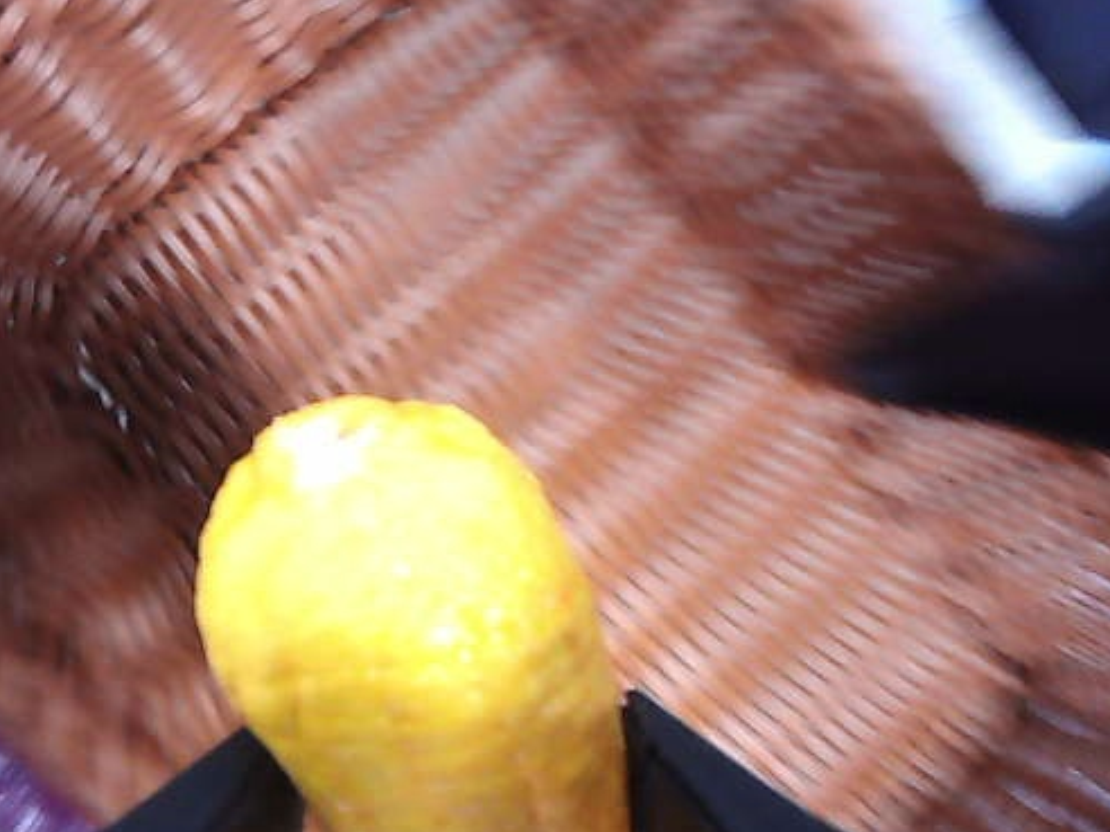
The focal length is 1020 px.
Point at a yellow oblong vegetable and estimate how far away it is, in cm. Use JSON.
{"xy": [411, 697], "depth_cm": 9.2}
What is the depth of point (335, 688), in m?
0.092
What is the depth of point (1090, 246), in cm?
20.9
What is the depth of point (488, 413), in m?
0.248
